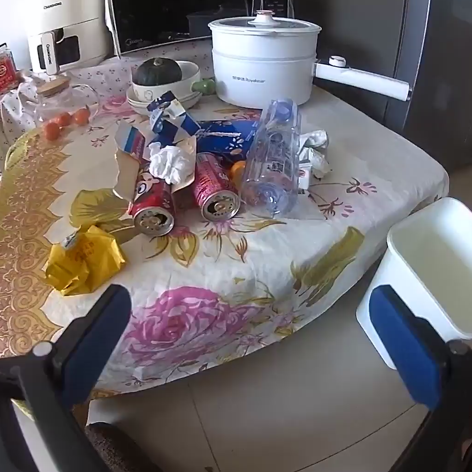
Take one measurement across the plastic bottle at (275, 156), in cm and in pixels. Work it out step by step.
Real size ≈ 5.4 cm
Endpoints: (249, 151), (297, 161)
Size in the image = √((297 - 249)² + (161 - 151)²) = 49 px
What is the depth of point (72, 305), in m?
0.256
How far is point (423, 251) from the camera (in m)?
0.497
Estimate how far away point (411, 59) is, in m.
0.505
